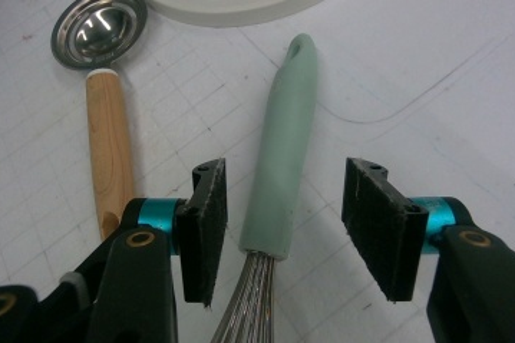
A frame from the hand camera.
**Question:** Would a block dropped immediately to the image-left of the mint-green handle at [293, 96] crowd the space between the mint-green handle at [293, 96] and the wooden handle at [109, 132]?
**Answer:** yes

**Question:** In normalised coordinates running from -1 at the left edge to +1 at the right edge, is the wooden handle at [109, 132]'s horizontal coordinate positive or negative?
**Answer:** negative

